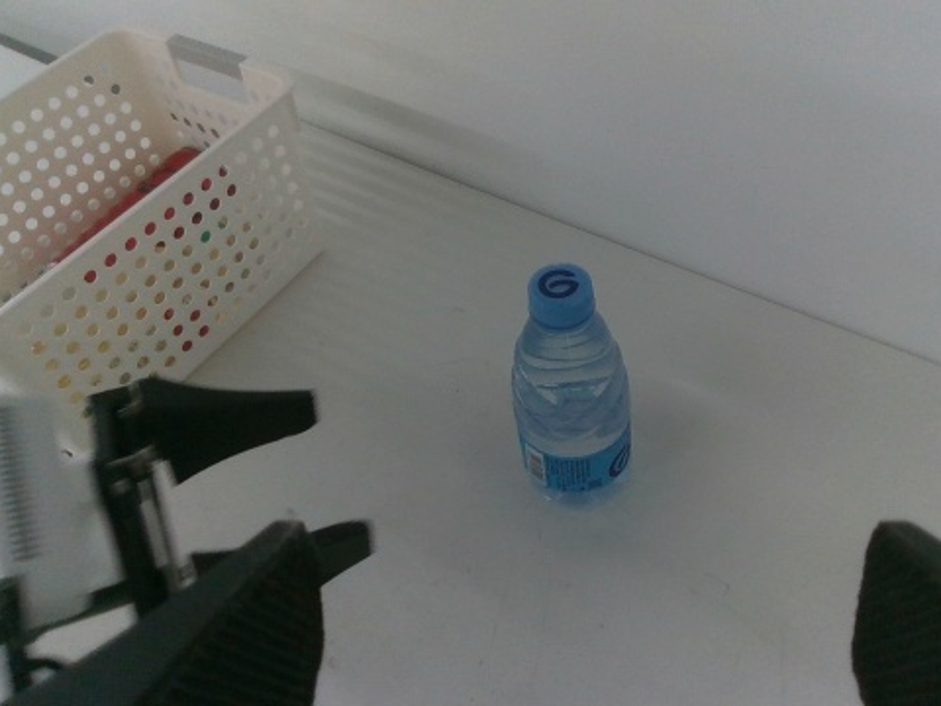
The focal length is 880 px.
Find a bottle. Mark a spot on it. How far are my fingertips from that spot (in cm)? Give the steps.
Where the fingertips would meet: at (583, 596), depth ~ 11.9 cm
Bottle: at (569, 375), depth ~ 43.7 cm
Forward = object depth - fingertip depth = 43.7 - 11.9 = 31.8 cm
Right of the fingertips ~ 1.3 cm
Down from the fingertips ~ -2.3 cm
Total distance = sqrt(forward**2 + right**2 + down**2) = sqrt(31.8**2 + 1.3**2 + (-2.3)**2) = 31.9 cm
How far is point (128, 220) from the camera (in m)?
0.499
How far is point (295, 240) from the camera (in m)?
0.648
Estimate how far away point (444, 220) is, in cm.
70.0
